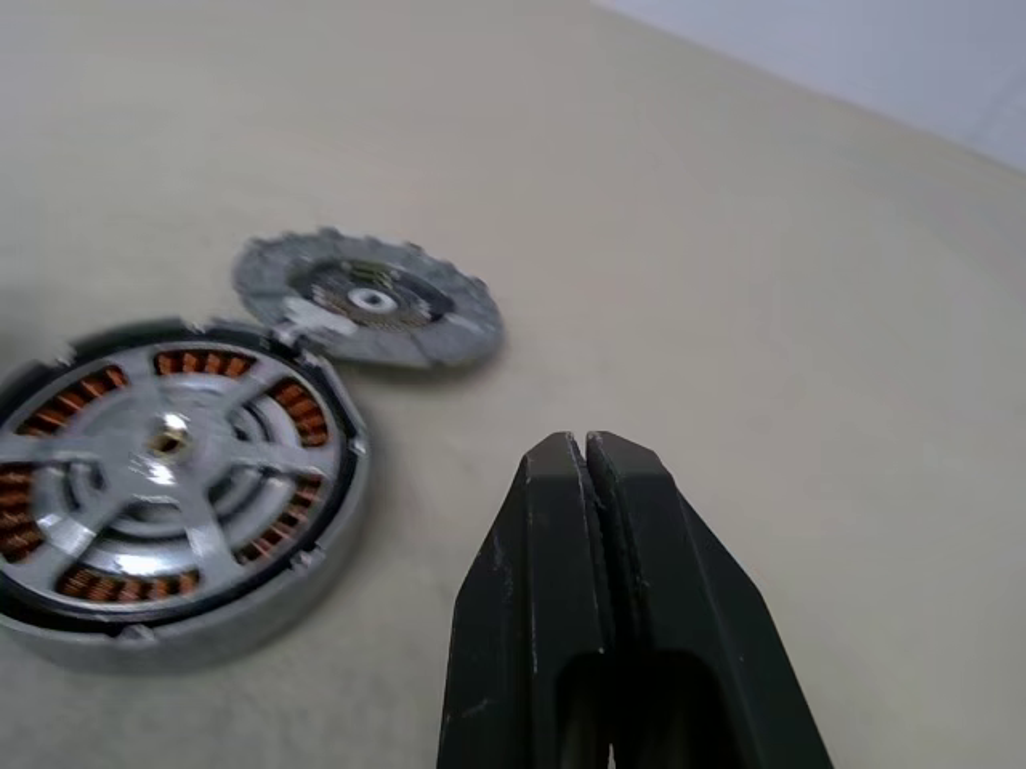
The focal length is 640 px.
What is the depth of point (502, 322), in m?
0.23
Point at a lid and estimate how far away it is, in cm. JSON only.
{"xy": [369, 300], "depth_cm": 22.0}
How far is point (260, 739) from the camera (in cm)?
13.4
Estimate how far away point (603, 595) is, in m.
0.06
